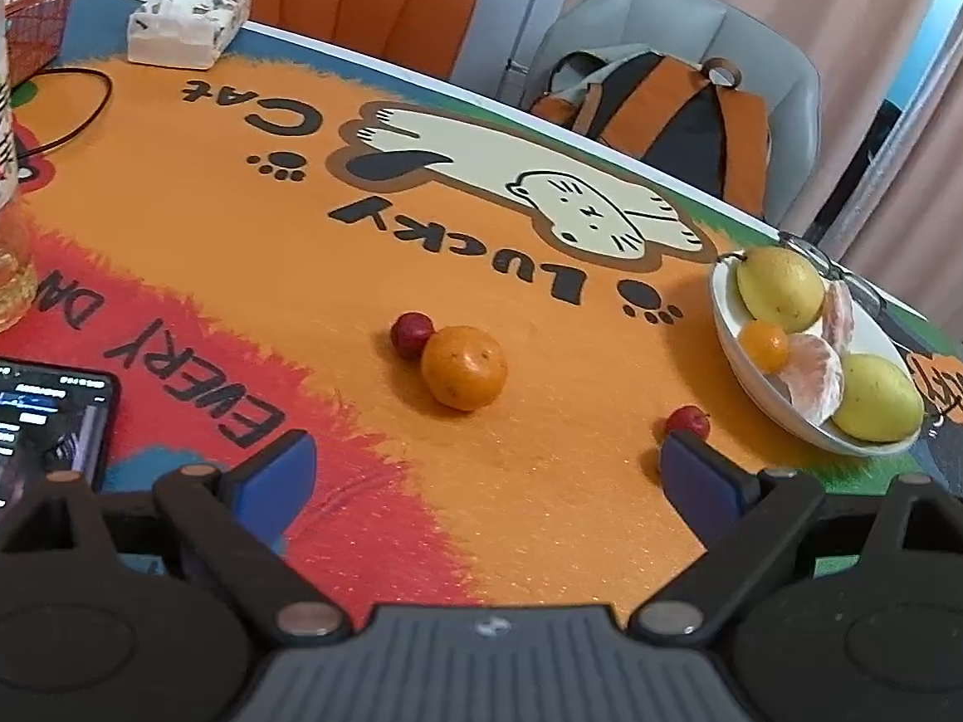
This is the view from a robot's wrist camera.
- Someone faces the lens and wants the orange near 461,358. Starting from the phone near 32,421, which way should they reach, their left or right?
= left
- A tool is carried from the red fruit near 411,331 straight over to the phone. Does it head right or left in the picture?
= left
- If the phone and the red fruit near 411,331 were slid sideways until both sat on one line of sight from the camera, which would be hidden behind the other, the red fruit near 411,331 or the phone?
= the red fruit
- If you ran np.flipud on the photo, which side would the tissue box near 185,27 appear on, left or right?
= left
